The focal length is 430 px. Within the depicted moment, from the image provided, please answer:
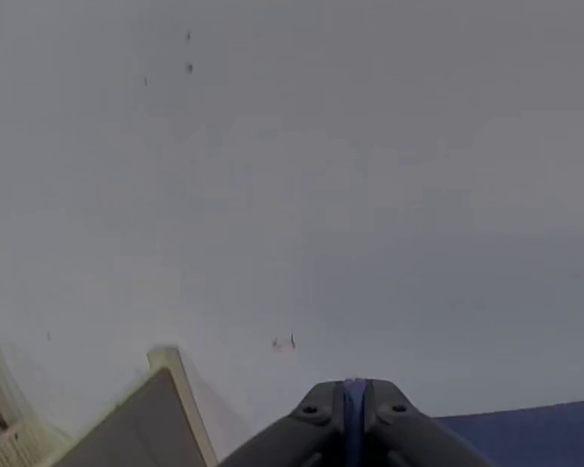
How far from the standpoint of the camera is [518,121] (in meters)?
0.584

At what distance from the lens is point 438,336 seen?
715 millimetres

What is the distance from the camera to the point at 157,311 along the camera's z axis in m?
0.911

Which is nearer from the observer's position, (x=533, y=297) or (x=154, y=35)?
(x=533, y=297)

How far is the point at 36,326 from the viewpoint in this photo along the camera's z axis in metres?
1.102

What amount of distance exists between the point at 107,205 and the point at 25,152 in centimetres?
31.5

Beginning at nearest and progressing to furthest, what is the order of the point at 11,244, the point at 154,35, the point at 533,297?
the point at 533,297
the point at 154,35
the point at 11,244

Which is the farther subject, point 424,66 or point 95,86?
point 95,86

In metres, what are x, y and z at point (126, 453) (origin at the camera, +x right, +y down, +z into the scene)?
(-0.315, 0.404, 0.702)

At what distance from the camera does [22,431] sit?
128.7 centimetres

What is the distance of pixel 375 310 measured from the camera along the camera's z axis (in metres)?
0.743

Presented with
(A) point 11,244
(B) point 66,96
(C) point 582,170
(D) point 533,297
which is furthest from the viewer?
(A) point 11,244

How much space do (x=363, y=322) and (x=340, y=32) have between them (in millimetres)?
502

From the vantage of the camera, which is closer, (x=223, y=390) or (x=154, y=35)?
(x=154, y=35)

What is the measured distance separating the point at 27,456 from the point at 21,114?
1.194m

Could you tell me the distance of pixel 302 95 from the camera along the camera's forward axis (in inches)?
27.24

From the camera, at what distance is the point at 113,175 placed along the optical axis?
0.867 meters

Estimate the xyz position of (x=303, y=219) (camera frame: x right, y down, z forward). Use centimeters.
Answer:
(1.9, -2.3, 74.5)

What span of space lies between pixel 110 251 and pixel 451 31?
0.810m

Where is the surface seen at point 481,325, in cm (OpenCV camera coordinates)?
(32.2, 16.3, 68.4)

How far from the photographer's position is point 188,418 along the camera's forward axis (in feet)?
2.983

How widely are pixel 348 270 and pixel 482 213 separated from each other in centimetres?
24.6

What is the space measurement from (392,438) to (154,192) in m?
0.824
